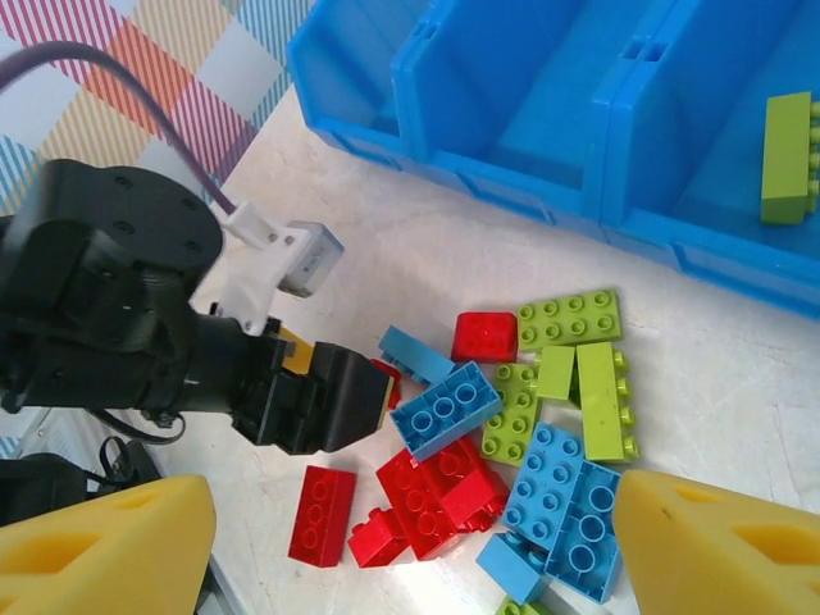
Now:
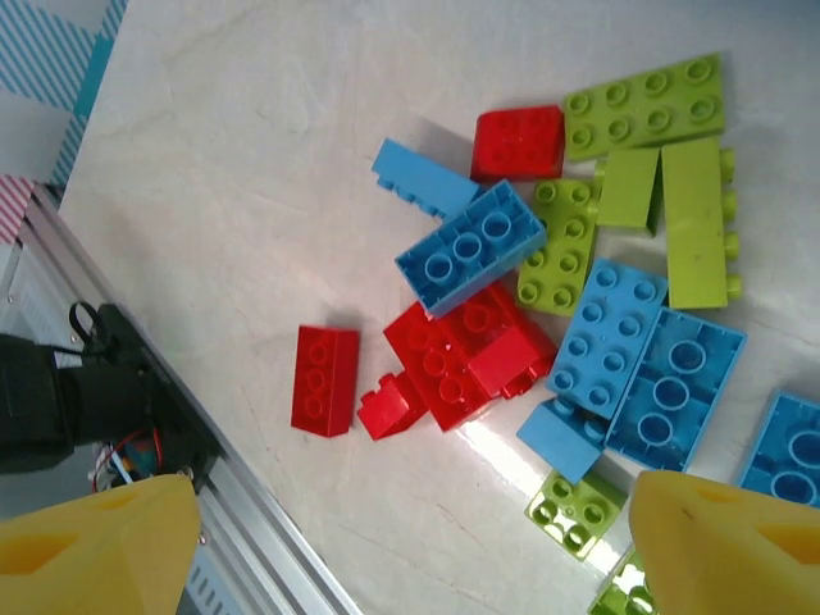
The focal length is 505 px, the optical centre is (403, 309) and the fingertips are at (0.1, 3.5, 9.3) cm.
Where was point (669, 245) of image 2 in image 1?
[584, 412]
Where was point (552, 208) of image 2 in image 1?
[508, 383]
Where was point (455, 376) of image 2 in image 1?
[430, 512]
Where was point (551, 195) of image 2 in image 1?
[507, 374]
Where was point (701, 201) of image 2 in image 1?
[603, 383]
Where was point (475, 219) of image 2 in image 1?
[452, 388]
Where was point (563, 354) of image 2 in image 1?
[513, 495]
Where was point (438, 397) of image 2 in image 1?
[416, 530]
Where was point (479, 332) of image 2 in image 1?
[451, 475]
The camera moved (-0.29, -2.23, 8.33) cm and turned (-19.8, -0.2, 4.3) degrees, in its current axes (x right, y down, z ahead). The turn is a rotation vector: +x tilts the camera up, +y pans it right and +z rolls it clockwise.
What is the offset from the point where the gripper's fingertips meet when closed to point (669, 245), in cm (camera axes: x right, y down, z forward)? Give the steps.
In image 1: (584, 412)
Lens distortion: small
Corrected for the turn = (584, 412) rotated by (19.8, 0.2, -4.3) degrees = (586, 222)
Shift in x = 586 − 669 = -83 px
Pixels from centre = 586 − 403 = 183 px
Depth = (focal length × move right − pixels from centre × move ahead) ÷ shift = (505 × (-0.29) − 183 × 8.33) ÷ (-83) = (-146.45 − 1524.39) ÷ (-83) = -1670.84 ÷ (-83) = 20.1 cm
Right of the camera = (x − centre x) × depth ÷ focal length = (669 − 403) × 20.1 ÷ 505 = 10.6 cm
Down from the camera = (y − centre y) × depth ÷ focal length = (245 − 309) × 20.1 ÷ 505 = -2.5 cm
Offset = (right, down, depth) − fingertips = (10.6, -2.5, 20.1) − (0.1, 3.5, 9.3) = (10.5, -6.0, 10.8) cm
Would the fingertips close on that exact spot? no
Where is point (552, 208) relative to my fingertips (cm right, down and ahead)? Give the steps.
In image 1: (508, 383)
Lens distortion: small
Corrected for the turn = (508, 383) rotated by (19.8, 0.2, -4.3) degrees = (510, 198)
Shift in x = 510 − 552 = -42 px
Pixels from centre = 510 − 403 = 107 px
Depth = (focal length × move right − pixels from centre × move ahead) ÷ shift = (505 × (-0.29) − 107 × 8.33) ÷ (-42) = (-146.45 − 891.31) ÷ (-42) = -1037.76 ÷ (-42) = 24.7 cm
Right of the camera = (x − centre x) × depth ÷ focal length = (552 − 403) × 24.7 ÷ 505 = 7.3 cm
Down from the camera = (y − centre y) × depth ÷ focal length = (208 − 309) × 24.7 ÷ 505 = -4.9 cm
Offset = (right, down, depth) − fingertips = (7.3, -4.9, 24.7) − (0.1, 3.5, 9.3) = (7.2, -8.4, 15.4) cm
Would the fingertips close on that exact spot? no
